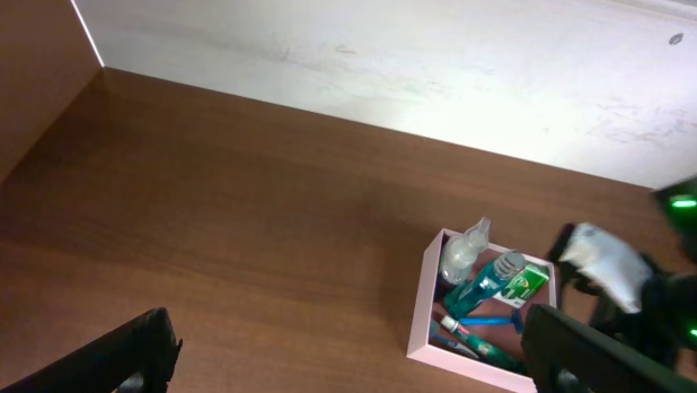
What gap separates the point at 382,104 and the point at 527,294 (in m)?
0.458

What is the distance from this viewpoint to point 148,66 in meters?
0.786

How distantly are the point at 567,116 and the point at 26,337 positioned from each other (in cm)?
98.1

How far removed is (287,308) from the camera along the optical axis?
579 millimetres

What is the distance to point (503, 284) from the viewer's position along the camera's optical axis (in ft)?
1.658

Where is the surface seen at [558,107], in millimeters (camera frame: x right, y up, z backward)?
(419, 176, -717)

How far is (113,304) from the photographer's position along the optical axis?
1.781 ft

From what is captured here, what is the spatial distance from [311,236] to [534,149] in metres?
0.544

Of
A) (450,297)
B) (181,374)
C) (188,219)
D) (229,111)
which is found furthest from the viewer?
(229,111)

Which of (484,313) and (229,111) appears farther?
(229,111)

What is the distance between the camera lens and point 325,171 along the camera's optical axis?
29.11 inches

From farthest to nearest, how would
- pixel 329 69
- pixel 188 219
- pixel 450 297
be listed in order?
1. pixel 329 69
2. pixel 188 219
3. pixel 450 297

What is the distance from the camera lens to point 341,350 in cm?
55.7

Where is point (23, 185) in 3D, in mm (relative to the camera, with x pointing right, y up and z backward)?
(-551, 18, -623)

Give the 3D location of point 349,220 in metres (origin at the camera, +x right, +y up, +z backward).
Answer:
(0.001, -0.045, -0.684)

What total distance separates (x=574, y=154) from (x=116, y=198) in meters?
0.934

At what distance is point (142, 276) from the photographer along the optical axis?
22.51 inches

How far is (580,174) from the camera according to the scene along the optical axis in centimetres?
85.0

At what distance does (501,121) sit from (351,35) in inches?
14.23

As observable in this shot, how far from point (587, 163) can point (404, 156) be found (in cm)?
43.1

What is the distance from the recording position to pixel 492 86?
701 mm

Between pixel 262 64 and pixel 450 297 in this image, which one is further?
pixel 262 64

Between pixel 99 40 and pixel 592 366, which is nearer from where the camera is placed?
pixel 592 366
